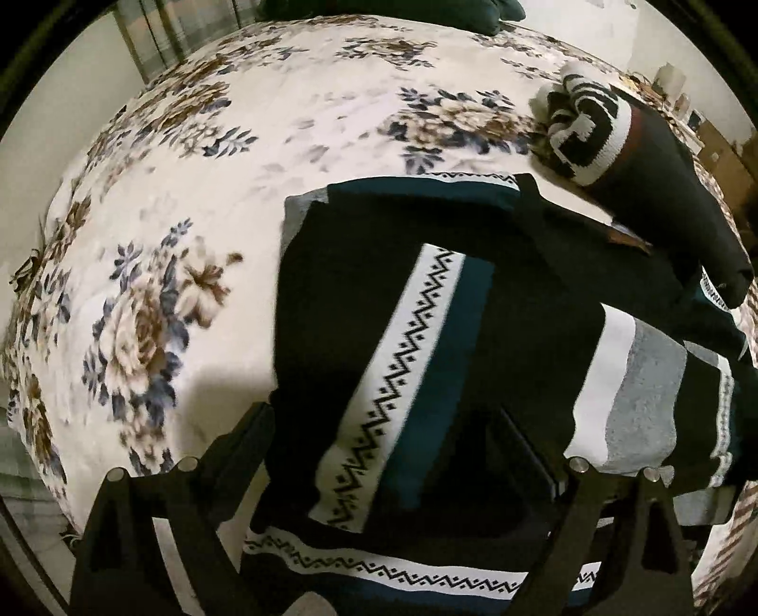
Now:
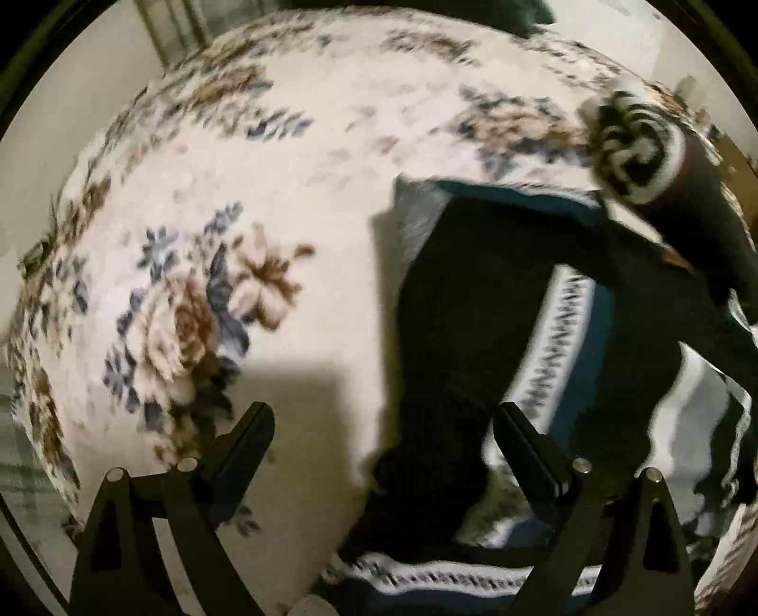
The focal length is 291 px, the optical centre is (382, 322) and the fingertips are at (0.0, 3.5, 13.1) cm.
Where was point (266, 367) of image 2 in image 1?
[200, 360]
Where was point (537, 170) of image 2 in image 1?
[466, 161]
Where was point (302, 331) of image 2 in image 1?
[228, 328]
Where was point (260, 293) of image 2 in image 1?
[198, 297]
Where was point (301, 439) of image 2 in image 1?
[225, 421]
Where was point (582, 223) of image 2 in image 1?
[500, 207]
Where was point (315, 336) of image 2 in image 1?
[237, 331]
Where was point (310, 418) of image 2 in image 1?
[231, 404]
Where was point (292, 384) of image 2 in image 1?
[218, 373]
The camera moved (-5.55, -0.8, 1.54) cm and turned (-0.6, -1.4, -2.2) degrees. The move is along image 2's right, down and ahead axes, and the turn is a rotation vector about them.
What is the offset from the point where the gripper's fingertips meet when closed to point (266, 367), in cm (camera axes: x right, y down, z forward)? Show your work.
In image 1: (200, 360)
Lens distortion: too large to triangulate
Depth by eye ≈ 16.4 cm
Right of the camera ≈ -7.0 cm
Down from the camera ≈ 2.7 cm
Offset = (right, down, depth) - fingertips = (-7.0, 2.7, 16.4) - (0.0, 3.5, 13.1) = (-7.0, -0.8, 3.3) cm
If I closed now, would that point be between the fingertips? no
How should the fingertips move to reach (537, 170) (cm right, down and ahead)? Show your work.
In image 1: (466, 161)
Lens distortion: too large to triangulate
Depth by eye ≈ 22.1 cm
Right of the camera ≈ 14.9 cm
Down from the camera ≈ -14.6 cm
Offset = (right, down, depth) - fingertips = (14.9, -14.6, 22.1) - (0.0, 3.5, 13.1) = (14.9, -18.1, 9.0) cm
If I closed now, would that point be between the fingertips? no
